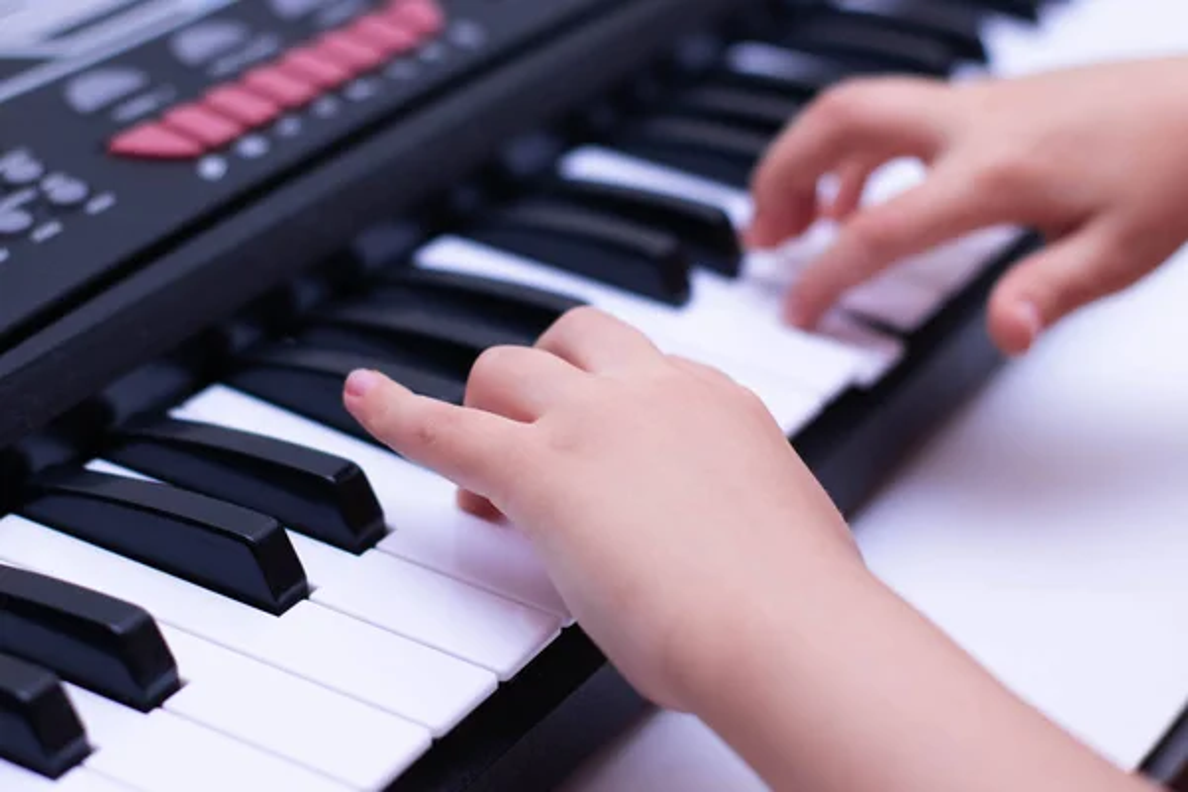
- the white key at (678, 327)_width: 20 millimetres
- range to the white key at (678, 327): 654 millimetres
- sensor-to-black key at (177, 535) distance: 553 millimetres
